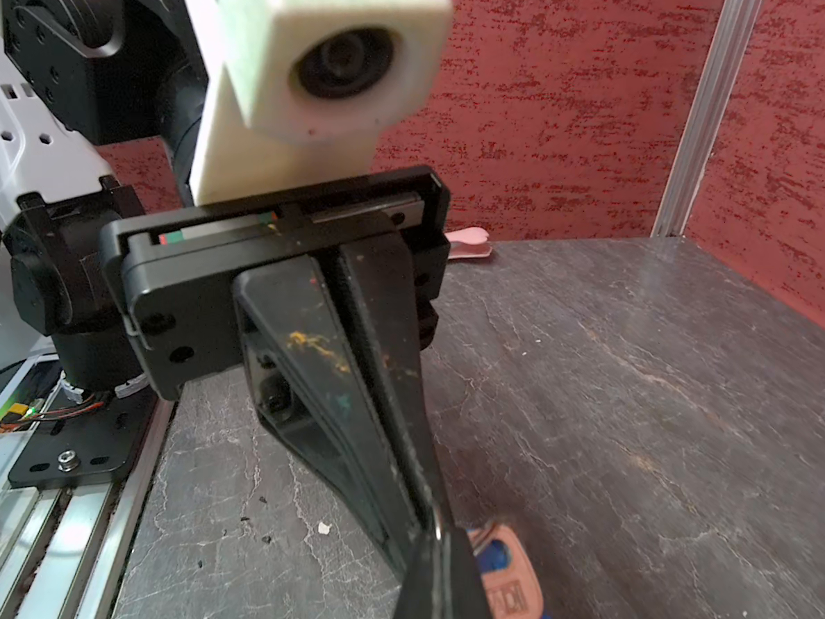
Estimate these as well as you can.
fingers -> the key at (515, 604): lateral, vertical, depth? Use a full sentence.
The TCP reaches the key at (515, 604) after a tool-frame translation of 17mm to the right, 9mm down and 2mm back.
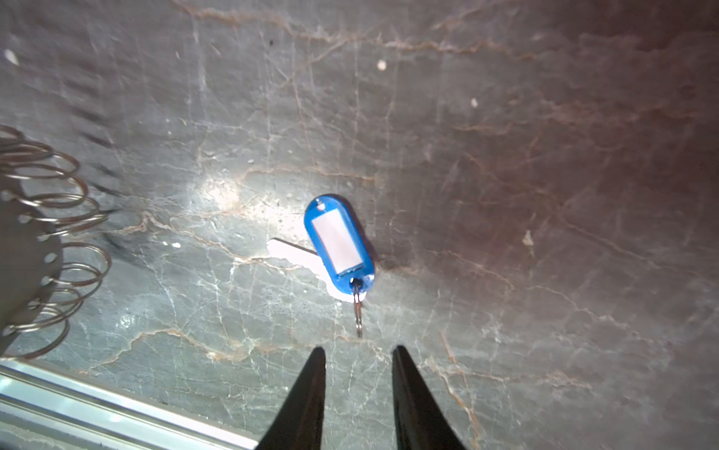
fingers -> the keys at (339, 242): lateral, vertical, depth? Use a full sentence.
The TCP reaches the keys at (339, 242) after a tool-frame translation of 9mm to the left, 26mm up and 40mm forward.
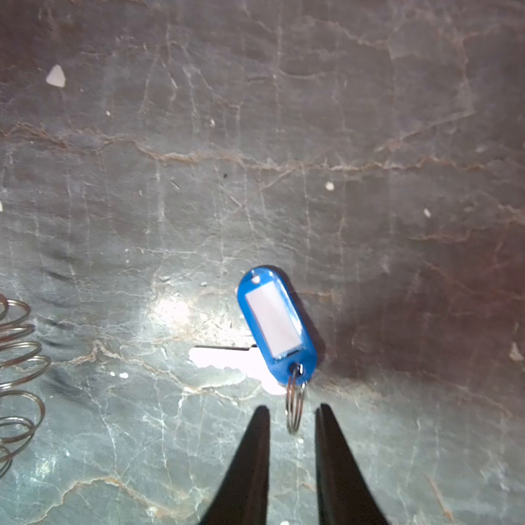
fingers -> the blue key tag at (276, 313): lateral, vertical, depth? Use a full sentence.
The TCP reaches the blue key tag at (276, 313) after a tool-frame translation of 6mm to the left, 13mm up and 38mm forward.
